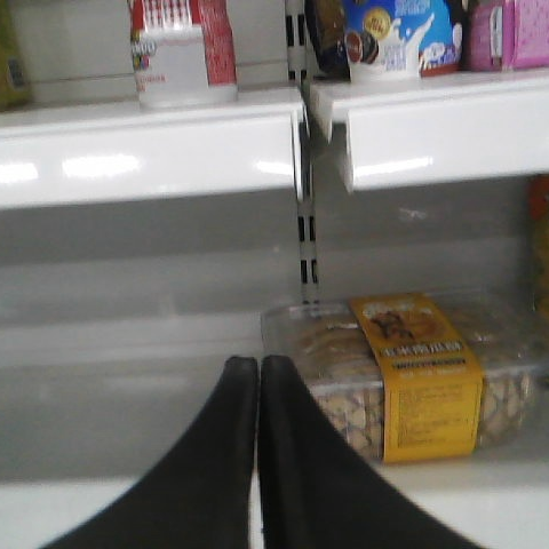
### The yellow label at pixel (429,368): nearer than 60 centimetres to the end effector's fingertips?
yes

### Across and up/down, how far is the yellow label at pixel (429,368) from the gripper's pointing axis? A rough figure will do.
Go 0.13 metres right and 0.16 metres down.

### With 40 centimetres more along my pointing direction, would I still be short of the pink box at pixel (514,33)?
no

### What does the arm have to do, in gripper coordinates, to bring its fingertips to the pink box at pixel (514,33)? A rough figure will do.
The gripper should go 0.13 metres right, 0.07 metres up and 0.21 metres forward.

